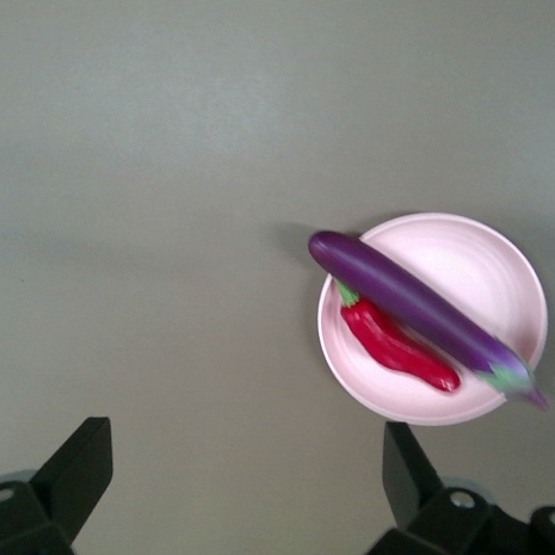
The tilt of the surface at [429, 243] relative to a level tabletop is 13 degrees.
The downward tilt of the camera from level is 73 degrees.
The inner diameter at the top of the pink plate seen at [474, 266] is 0.19 m.
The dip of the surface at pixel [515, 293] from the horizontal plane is 30 degrees.
